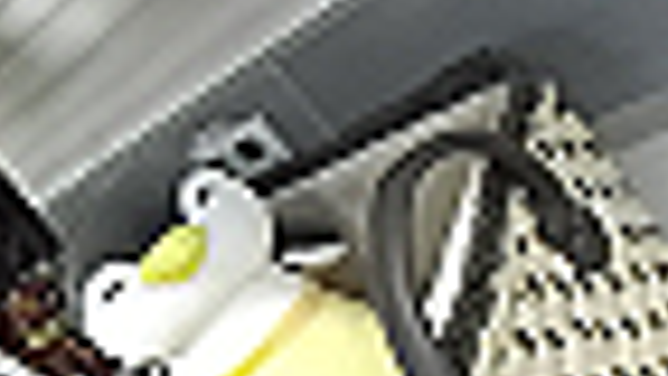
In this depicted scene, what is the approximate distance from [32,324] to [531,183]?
1.029ft

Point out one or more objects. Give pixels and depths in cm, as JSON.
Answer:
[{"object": "basket", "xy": [606, 324], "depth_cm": 35.4}]

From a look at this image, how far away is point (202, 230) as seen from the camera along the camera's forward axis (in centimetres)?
37.7

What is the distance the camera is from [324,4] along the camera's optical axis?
20.19 inches

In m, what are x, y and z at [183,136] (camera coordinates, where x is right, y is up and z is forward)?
(-0.102, 0.035, 0.551)

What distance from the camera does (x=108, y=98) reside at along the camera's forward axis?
59.7cm

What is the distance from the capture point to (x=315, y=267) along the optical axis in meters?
0.455

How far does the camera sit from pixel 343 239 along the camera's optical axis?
48.2 cm

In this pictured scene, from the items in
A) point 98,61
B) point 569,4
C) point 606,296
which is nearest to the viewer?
point 606,296

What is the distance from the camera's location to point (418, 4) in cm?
47.1

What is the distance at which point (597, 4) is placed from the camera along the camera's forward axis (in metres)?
0.448

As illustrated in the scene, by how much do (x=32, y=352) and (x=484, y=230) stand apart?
0.982ft

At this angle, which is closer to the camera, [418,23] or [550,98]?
[550,98]

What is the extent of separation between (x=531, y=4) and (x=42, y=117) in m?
0.372

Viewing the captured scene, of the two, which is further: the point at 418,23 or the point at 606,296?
the point at 418,23

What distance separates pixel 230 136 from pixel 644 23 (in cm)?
24.0

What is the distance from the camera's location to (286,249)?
501mm

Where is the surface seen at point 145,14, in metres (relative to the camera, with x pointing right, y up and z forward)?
(-0.127, 0.118, 0.547)
